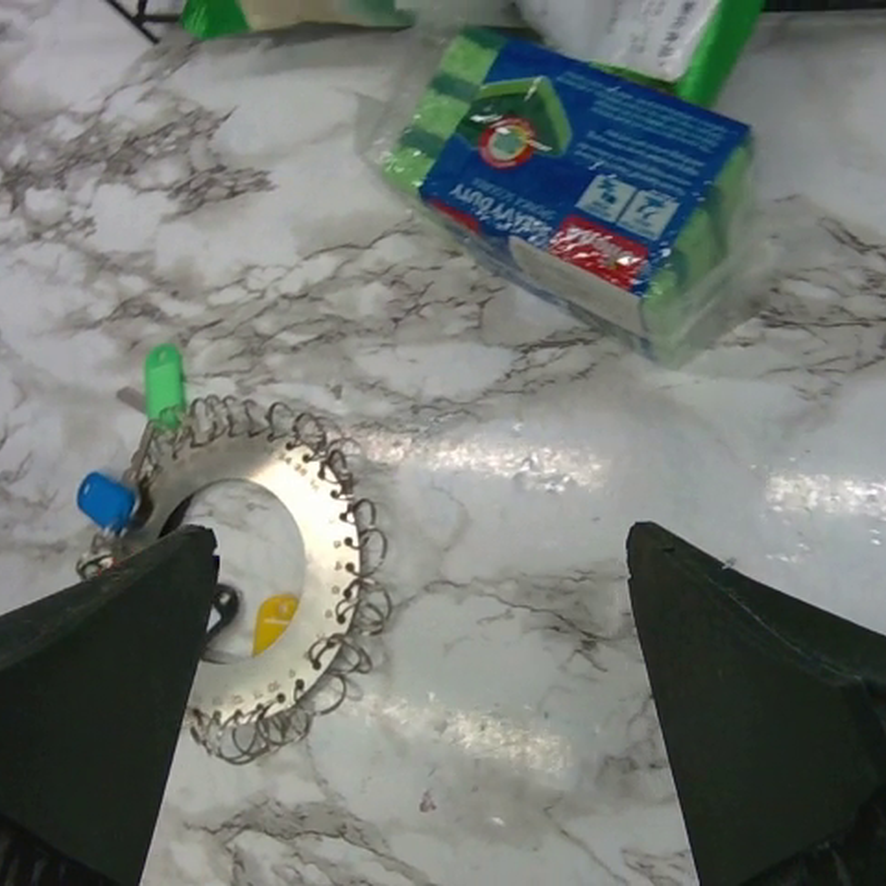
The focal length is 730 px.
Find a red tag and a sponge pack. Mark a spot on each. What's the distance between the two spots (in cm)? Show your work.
Red tag: at (611, 257), depth ≈ 22.4 cm
Sponge pack: at (598, 189), depth ≈ 23.0 cm
Gap in the image plane ≈ 2.3 cm
Depth gap = 23.0 - 22.4 = 0.6 cm
Straight-line distance = sqrt(gap in the image plane^2 + depth gap^2) = sqrt(2.3^2 + 0.6^2) = 2.4 cm
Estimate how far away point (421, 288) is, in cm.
33.2
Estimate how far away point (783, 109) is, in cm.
28.3
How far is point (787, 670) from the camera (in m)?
0.079
